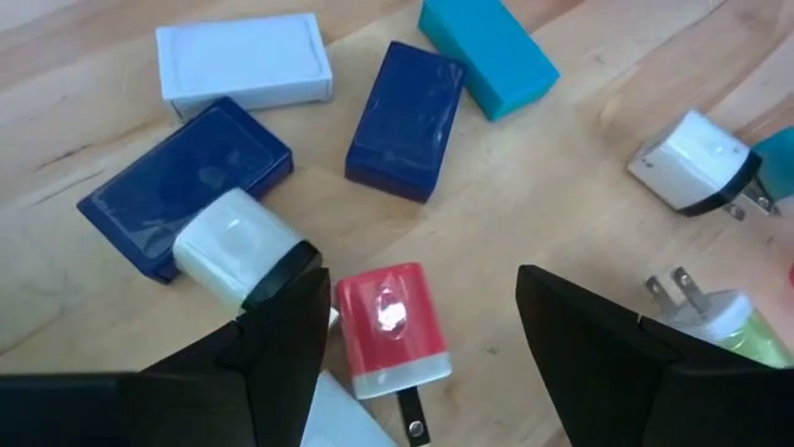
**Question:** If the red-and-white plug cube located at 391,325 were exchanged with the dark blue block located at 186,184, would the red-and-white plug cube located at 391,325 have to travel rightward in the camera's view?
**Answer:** no

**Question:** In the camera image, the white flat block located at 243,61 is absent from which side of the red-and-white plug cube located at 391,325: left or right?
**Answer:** right

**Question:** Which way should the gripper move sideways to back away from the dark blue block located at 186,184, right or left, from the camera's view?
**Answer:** right

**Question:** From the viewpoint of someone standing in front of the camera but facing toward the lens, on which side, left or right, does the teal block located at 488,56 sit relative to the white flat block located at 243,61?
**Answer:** left

